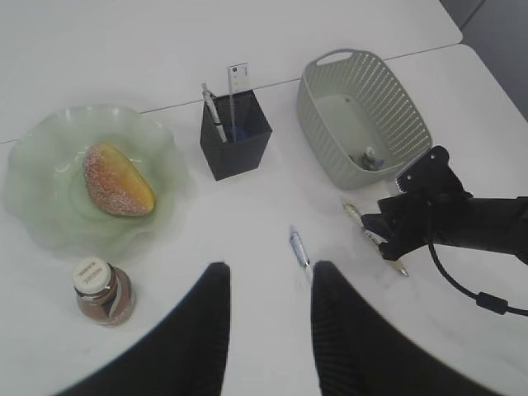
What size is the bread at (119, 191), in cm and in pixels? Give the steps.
Physical size: about 11.0 cm
Edge pixels: (87, 150), (138, 215)
Size in the image = sqrt((138 - 87)^2 + (215 - 150)^2) = 83 px
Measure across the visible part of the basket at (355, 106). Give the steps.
Physical size: about 17.7 cm
Edge pixels: (310, 144), (403, 88)
Size in the image = sqrt((403 - 310)^2 + (144 - 88)^2) = 109 px
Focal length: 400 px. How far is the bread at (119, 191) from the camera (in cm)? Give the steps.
Depth = focal length * physical size / size in the image = 400 * 11.0 / 83 = 53.0 cm
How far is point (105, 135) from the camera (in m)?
0.593
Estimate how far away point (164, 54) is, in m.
0.713
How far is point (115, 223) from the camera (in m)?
0.558
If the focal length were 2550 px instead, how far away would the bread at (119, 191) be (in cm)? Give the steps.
Depth = focal length * physical size / size in the image = 2550 * 11.0 / 83 = 338.0 cm
